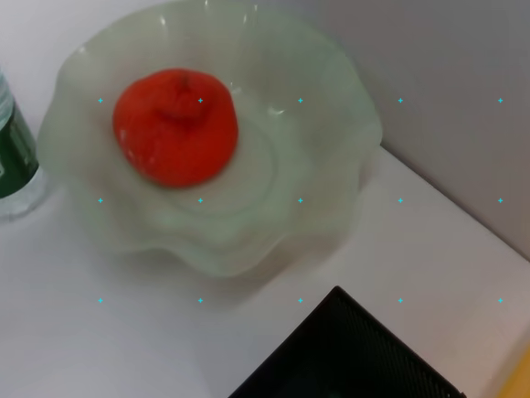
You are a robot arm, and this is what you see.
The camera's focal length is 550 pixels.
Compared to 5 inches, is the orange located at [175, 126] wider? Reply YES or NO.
NO

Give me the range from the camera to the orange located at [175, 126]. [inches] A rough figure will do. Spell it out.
fourteen inches

